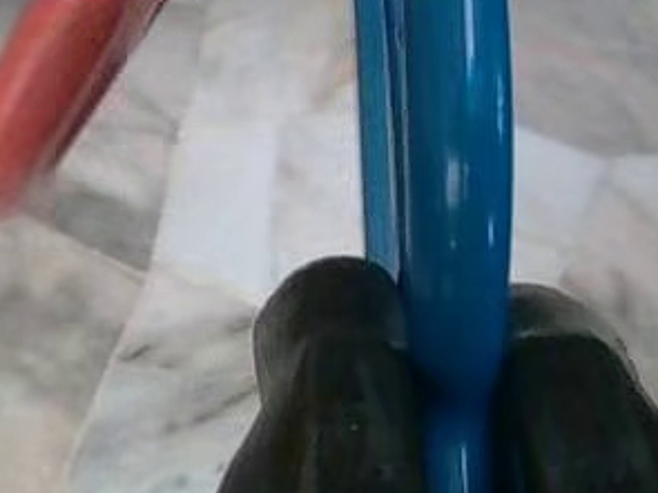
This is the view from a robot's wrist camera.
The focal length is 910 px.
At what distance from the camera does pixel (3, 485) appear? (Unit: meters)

0.758 m

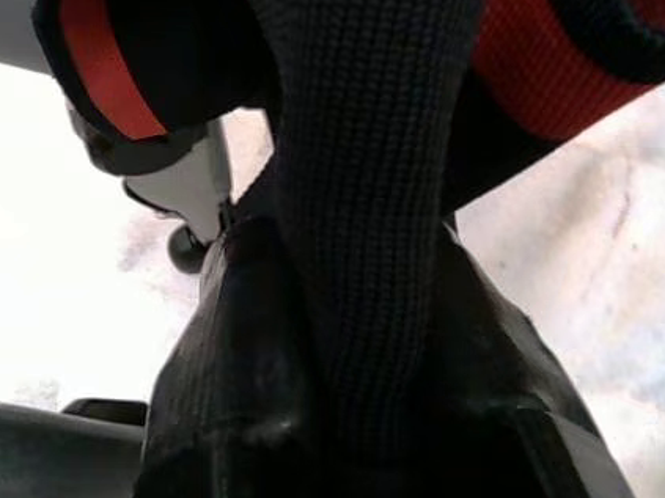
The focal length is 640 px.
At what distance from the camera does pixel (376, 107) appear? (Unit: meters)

0.056 m

